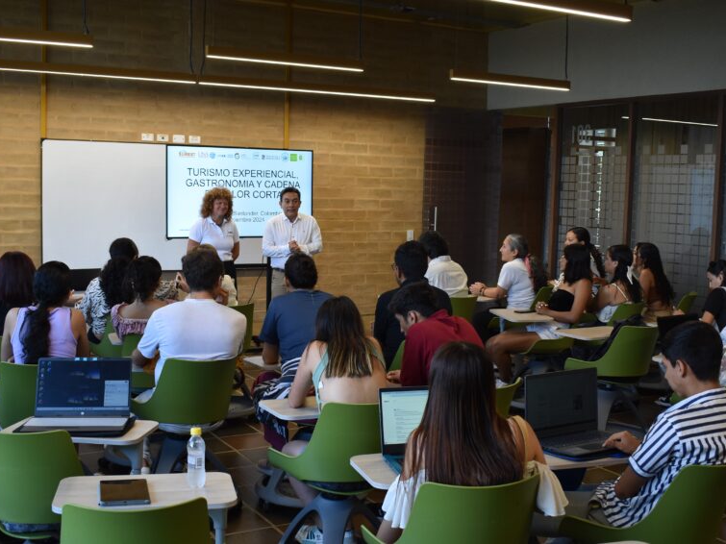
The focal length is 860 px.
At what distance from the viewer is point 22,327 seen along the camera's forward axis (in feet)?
14.7

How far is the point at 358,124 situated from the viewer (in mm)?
10702

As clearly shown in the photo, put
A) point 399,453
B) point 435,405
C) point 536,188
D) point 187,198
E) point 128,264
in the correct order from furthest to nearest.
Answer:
point 536,188 → point 187,198 → point 128,264 → point 399,453 → point 435,405

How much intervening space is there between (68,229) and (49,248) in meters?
0.28

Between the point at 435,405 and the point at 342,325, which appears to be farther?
the point at 342,325

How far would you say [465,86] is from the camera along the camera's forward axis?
1156 cm

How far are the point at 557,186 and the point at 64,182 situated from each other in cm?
599

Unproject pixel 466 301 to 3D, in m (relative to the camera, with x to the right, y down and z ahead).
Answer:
(0.87, 0.25, 7.29)

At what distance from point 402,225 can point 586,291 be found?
453cm

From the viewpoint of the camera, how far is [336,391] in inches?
151

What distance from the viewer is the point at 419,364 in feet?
14.2

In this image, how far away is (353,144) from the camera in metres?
10.7

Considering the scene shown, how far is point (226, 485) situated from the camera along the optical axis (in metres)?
3.01

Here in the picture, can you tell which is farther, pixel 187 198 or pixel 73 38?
pixel 187 198

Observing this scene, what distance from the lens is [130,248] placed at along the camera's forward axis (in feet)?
21.0

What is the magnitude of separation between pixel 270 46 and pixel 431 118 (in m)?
2.47

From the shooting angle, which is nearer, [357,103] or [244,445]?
[244,445]

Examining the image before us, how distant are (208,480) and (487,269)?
927 centimetres

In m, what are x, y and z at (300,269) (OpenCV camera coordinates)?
(-0.37, -0.01, 5.08)

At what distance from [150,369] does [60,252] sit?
4.50m

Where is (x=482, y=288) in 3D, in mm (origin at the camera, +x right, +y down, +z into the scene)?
(1121, 158, 8178)

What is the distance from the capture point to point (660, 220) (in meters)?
9.88

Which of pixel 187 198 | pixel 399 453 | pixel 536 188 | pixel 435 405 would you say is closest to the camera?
pixel 435 405
